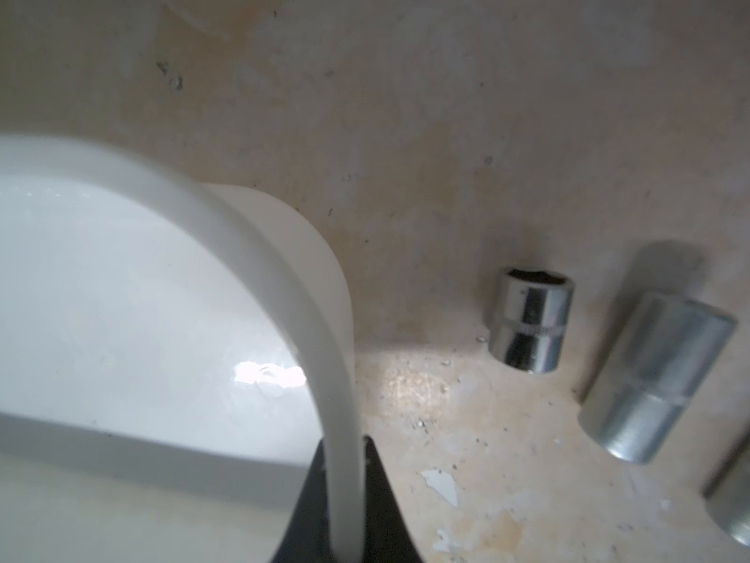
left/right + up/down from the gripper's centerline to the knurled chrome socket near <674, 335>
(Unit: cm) right by 9.0, up by 3.7
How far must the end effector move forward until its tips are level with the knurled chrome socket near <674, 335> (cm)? 0.7
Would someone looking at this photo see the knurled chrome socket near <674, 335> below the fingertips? no
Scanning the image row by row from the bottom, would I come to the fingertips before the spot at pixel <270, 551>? no
